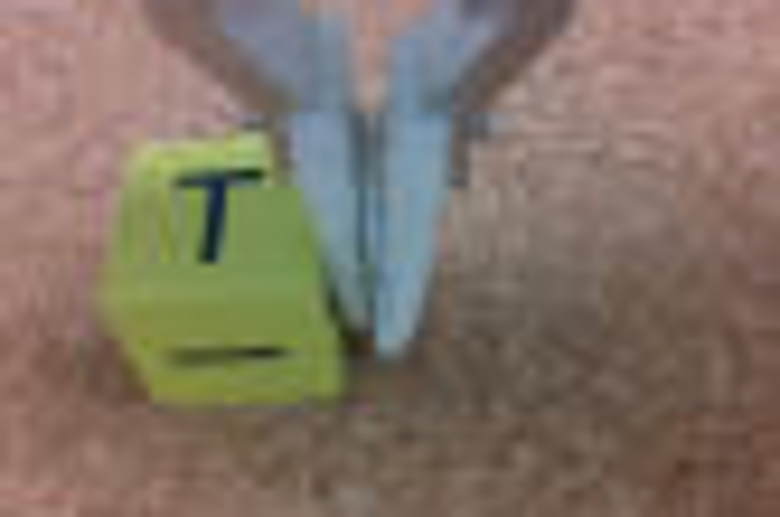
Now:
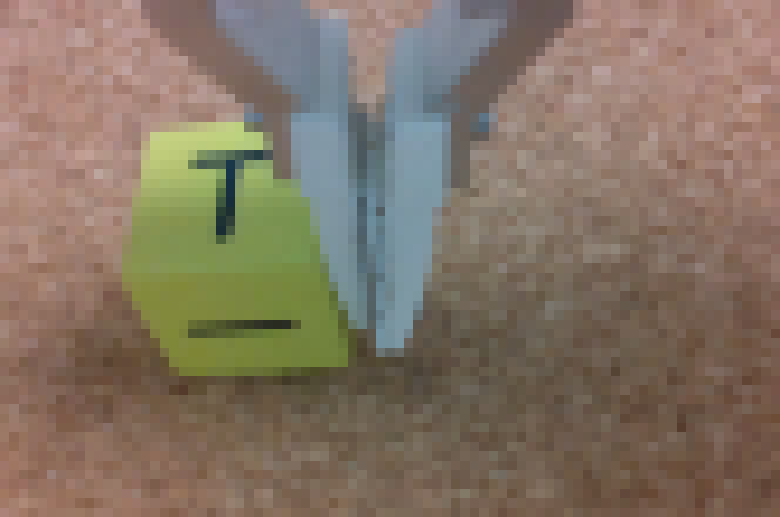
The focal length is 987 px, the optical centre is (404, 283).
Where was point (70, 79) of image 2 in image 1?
out of view
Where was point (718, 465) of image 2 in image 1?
out of view
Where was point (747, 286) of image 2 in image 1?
[425, 336]
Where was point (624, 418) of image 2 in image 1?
[260, 486]
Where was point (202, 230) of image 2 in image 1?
moved
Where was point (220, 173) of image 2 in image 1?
moved
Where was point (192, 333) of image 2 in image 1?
moved
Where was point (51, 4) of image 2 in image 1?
out of view
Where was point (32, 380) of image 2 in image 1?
out of view
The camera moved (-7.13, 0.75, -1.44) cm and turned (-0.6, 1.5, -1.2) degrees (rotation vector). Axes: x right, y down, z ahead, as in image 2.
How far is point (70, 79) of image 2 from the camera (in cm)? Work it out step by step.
In image 1: out of view, so can't triangulate
Estimated depth ≈ 24.6 cm
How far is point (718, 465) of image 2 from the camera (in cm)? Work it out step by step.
In image 1: out of view, so can't triangulate
Estimated depth ≈ 17.9 cm
